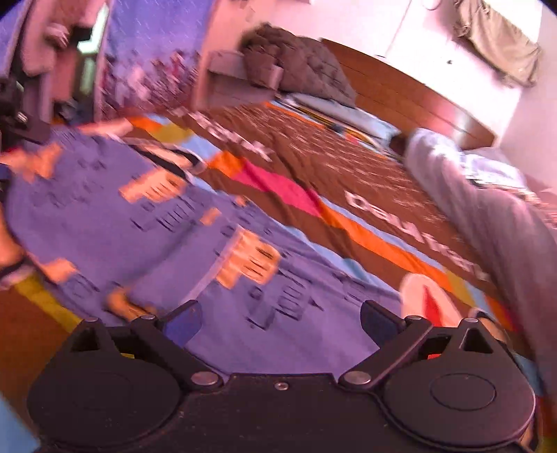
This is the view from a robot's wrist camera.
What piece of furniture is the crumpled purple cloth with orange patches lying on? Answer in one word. Bed
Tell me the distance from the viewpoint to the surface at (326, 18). Around 132 cm
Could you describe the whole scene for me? A bed with a striped, multicoloured cover fills most of the view, with a crumpled purple cloth with orange patches lying on it and a brown headboard behind. More fabric is heaped around the bed, and a patterned purple cloth hangs at the upper left. Two black gripper fingers reach in from the bottom edge.
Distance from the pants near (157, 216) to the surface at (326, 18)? Around 194 cm
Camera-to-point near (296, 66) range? Around 114 cm
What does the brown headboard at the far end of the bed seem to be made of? Wood
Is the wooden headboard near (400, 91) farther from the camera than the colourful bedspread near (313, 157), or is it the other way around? The wooden headboard
